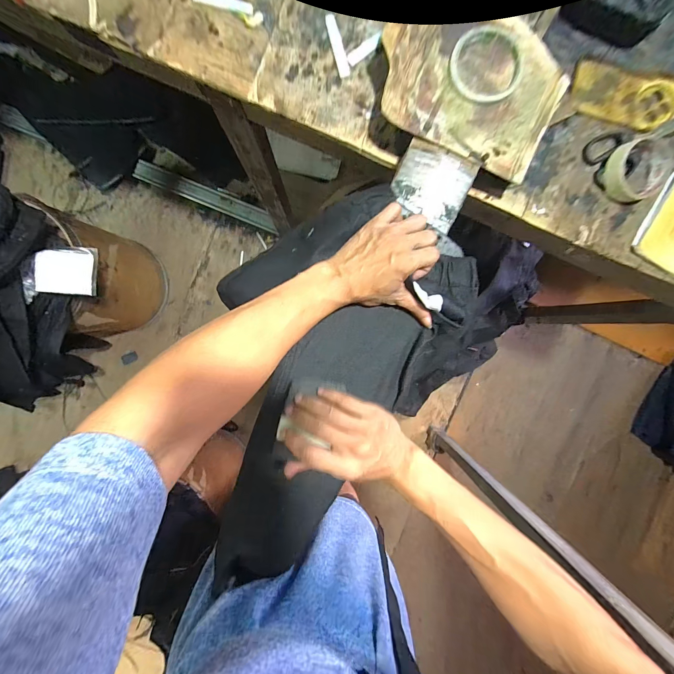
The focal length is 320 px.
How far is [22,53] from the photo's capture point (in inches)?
49.78

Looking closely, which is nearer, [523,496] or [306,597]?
[306,597]

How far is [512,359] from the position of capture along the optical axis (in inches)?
56.68

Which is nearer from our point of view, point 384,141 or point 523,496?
point 384,141

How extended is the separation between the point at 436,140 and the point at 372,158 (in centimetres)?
10.1

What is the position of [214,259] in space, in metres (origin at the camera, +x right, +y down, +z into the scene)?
(-0.521, -0.329, 1.347)

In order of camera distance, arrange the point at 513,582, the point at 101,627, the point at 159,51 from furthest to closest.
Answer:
the point at 159,51 → the point at 513,582 → the point at 101,627

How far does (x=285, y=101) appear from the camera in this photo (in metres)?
0.468

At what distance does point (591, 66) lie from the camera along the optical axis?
1.545 feet

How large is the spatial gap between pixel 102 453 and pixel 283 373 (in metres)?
0.264

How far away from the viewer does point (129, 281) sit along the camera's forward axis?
109.1cm

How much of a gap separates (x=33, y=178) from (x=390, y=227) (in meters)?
1.678

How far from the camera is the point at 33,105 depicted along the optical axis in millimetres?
1348

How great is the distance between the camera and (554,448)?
154.7cm

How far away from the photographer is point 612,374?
5.026 feet

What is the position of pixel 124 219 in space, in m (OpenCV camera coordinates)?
(-0.876, -0.484, 1.309)

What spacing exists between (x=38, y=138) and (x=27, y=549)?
1.927 metres

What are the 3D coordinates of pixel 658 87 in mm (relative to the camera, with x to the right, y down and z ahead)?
(484, -376, 478)

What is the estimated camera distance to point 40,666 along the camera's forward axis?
0.415ft

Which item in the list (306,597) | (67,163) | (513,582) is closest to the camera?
(513,582)

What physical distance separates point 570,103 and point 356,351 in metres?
0.481

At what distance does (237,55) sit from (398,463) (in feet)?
2.020

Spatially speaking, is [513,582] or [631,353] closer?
[513,582]
